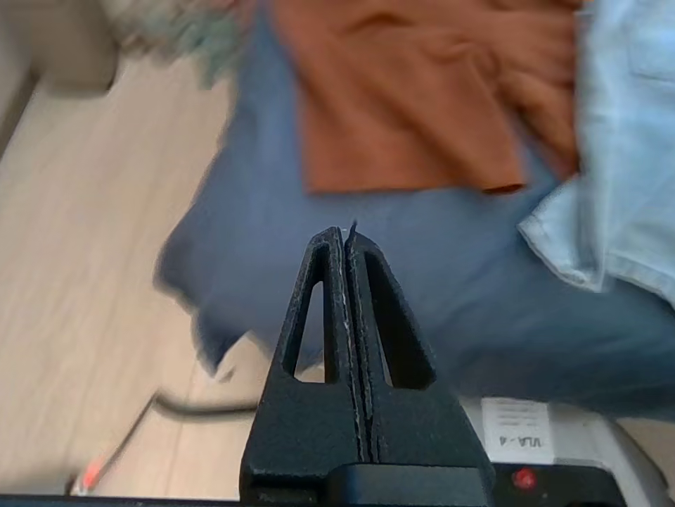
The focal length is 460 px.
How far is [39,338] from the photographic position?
99.2 cm

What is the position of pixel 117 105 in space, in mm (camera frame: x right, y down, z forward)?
(-623, -417, 1249)

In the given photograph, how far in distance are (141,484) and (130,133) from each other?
880mm

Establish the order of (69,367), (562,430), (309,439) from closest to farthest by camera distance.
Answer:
(309,439)
(562,430)
(69,367)

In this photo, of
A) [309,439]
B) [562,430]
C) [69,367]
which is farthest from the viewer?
[69,367]

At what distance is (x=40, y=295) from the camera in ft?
3.378

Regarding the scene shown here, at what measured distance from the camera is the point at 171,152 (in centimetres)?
120.9

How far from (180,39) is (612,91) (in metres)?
1.179

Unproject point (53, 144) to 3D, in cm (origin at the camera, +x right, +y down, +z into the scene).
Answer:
(-77.0, -29.8, 118.5)

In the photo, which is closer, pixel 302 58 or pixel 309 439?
pixel 309 439

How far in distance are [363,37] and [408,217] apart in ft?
0.685

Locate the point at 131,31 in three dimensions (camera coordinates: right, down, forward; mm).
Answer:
(-590, -636, 1271)

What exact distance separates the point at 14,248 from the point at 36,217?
0.304ft

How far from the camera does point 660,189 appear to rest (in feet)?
1.486

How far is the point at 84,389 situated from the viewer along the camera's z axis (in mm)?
958

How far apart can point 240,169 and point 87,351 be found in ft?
2.501

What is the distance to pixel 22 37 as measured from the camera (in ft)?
3.451

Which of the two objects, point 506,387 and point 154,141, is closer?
point 506,387

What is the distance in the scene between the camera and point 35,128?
1197mm

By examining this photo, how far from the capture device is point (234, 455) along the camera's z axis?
928 mm

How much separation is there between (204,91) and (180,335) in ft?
2.315

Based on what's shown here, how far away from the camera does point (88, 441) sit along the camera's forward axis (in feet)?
2.989

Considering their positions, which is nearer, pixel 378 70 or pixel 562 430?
pixel 378 70
